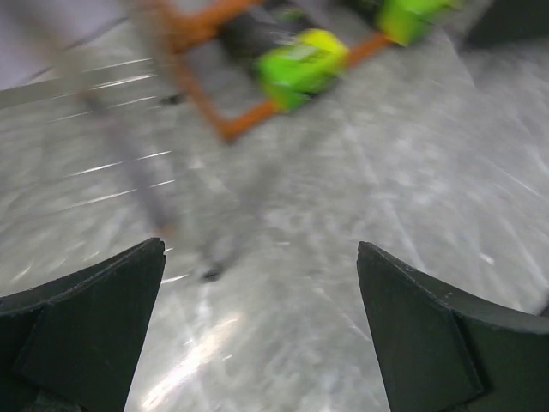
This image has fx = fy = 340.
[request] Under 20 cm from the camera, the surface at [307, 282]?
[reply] nope
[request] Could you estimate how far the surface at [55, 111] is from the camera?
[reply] 49.1 cm
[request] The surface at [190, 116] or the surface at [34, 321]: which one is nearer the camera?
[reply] the surface at [34, 321]
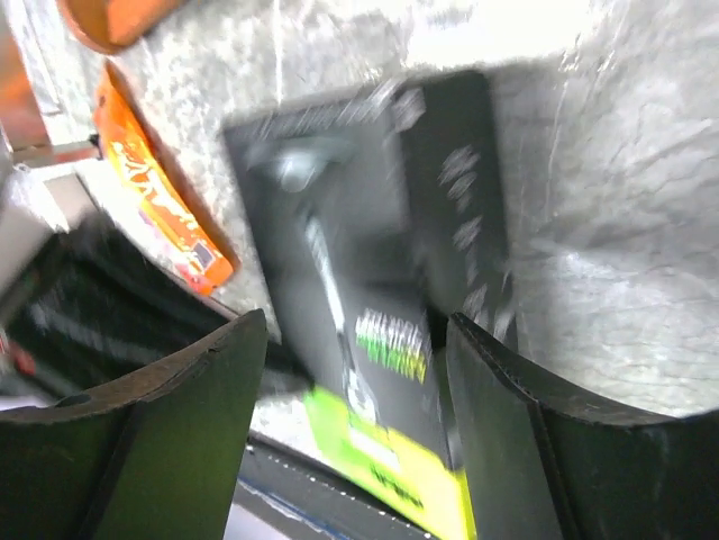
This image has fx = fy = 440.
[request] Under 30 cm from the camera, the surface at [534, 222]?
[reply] yep
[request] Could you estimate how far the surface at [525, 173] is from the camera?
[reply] 16.5 cm
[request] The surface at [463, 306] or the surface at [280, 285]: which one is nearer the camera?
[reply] the surface at [463, 306]
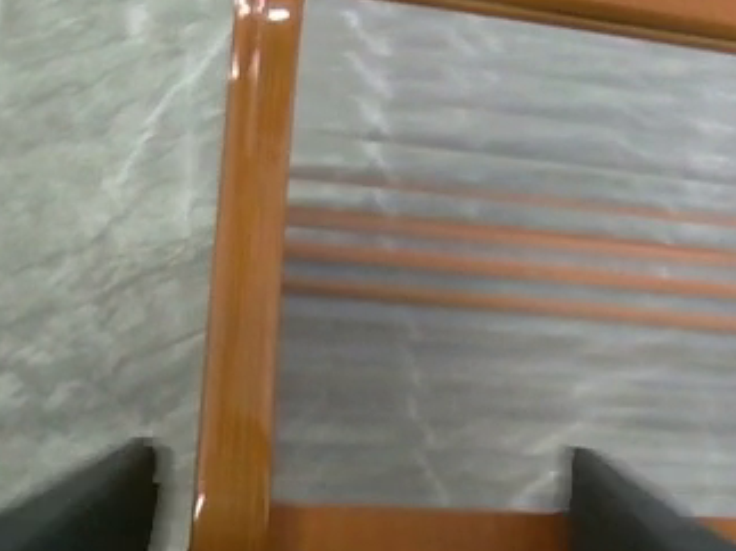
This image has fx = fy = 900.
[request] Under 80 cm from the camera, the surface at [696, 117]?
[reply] yep
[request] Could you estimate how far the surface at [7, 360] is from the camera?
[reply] 29.8 cm
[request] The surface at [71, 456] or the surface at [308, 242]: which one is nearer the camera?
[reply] the surface at [71, 456]
